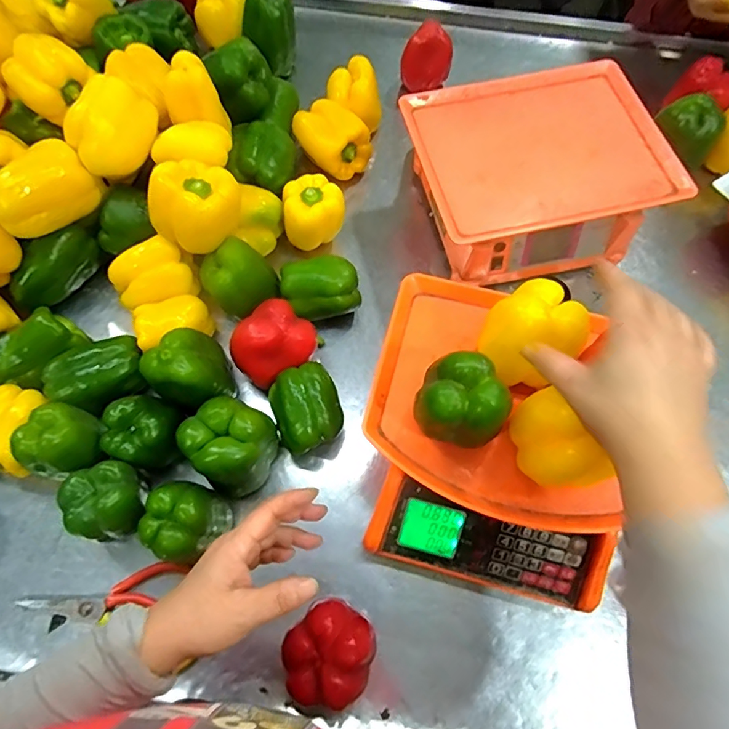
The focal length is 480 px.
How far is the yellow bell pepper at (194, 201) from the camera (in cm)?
54.9
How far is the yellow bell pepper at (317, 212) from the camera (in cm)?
63.4
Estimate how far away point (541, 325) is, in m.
0.397
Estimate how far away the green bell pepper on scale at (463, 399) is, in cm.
40.8
